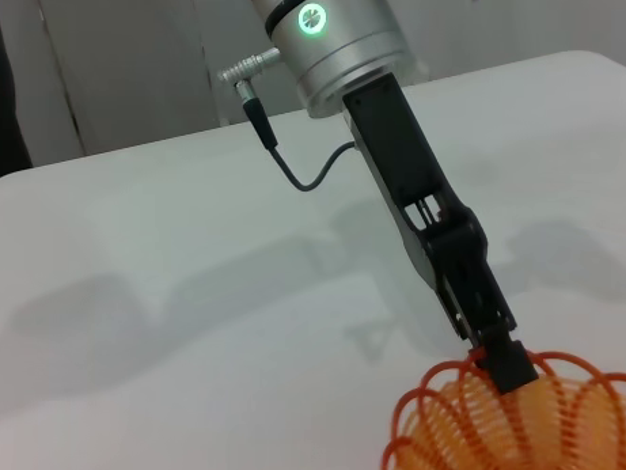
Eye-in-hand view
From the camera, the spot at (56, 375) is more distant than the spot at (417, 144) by 0.14 metres.
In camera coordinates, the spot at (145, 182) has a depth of 0.70 metres.
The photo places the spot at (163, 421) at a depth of 0.46 metres.
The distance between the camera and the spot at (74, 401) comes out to 0.48 metres.
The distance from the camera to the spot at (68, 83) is 2.00 metres.
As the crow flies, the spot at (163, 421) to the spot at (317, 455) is 0.09 metres.
